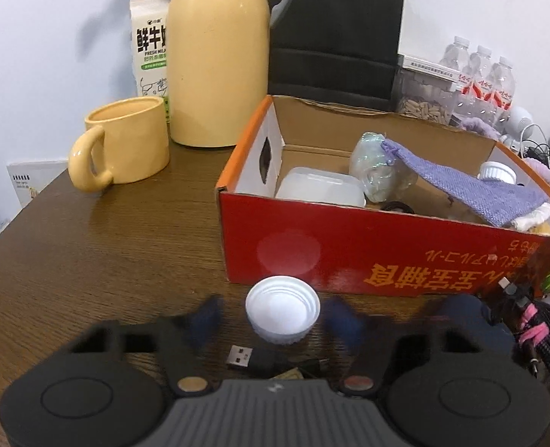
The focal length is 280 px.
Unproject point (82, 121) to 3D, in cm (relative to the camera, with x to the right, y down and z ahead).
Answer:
(-53.3, -28.6, 61.6)

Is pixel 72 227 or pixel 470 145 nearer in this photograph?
pixel 72 227

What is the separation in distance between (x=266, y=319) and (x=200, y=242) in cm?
9.9

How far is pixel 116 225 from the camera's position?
0.23m

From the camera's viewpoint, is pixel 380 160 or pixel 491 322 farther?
pixel 380 160

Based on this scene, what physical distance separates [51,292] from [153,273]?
0.289 ft

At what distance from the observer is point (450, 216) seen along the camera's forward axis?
0.26 metres

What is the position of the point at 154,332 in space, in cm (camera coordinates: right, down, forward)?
(-3.9, 3.5, 8.1)

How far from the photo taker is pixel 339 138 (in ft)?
1.12

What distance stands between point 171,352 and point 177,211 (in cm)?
19.1

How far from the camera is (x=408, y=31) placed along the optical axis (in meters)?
0.43

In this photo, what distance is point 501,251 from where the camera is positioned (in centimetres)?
14.0

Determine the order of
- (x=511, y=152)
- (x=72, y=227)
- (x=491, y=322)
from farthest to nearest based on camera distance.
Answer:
(x=511, y=152) > (x=72, y=227) > (x=491, y=322)

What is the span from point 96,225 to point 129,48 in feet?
1.70

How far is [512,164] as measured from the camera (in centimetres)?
26.8

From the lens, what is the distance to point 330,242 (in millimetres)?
149

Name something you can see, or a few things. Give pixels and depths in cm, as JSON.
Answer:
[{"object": "wooden table", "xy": [107, 244], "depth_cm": 20.7}, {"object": "upturned white cap", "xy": [282, 308], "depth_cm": 14.2}]

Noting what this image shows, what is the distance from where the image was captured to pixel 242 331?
15.7cm
